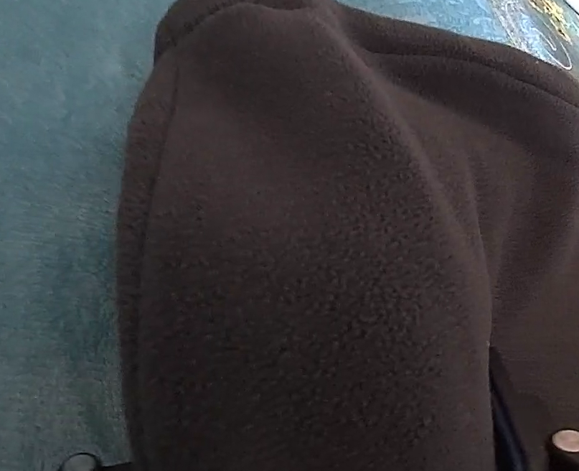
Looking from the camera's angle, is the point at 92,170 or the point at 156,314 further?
the point at 92,170

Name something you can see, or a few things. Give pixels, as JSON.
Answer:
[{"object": "dark grey fleece garment", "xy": [375, 237]}]

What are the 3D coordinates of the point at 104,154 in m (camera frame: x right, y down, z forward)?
(-0.062, -0.026, 0.135)

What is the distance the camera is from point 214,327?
74 millimetres

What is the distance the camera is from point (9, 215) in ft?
0.371

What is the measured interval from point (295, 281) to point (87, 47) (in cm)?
13.3

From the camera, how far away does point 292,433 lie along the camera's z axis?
0.223ft

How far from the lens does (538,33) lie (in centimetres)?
37.6

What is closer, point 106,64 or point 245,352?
point 245,352

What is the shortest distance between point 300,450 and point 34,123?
12.8 centimetres

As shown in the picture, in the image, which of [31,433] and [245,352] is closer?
[245,352]

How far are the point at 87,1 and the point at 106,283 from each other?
12.0cm

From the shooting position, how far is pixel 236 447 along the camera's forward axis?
0.066m

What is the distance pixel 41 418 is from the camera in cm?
9.7

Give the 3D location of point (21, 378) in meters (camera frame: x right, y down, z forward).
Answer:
(-0.075, 0.037, 0.099)

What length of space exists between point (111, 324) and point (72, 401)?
2.5 cm

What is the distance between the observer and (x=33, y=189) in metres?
0.120

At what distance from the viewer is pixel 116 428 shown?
0.345ft
